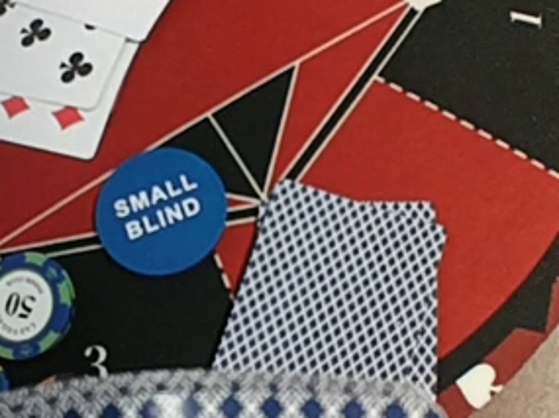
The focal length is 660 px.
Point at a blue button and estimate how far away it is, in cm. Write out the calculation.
Location: (163, 201)
Opposite edges: (97, 212), (226, 212)
Size in the image = 226 - 97 = 129 px
Physical size ~ 4.8 cm
Distance = focal length * physical size / size in the image = 660 * 4.8 / 129 = 24.6 cm
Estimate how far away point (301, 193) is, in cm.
22.9
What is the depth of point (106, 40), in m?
0.26
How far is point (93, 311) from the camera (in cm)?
23.6
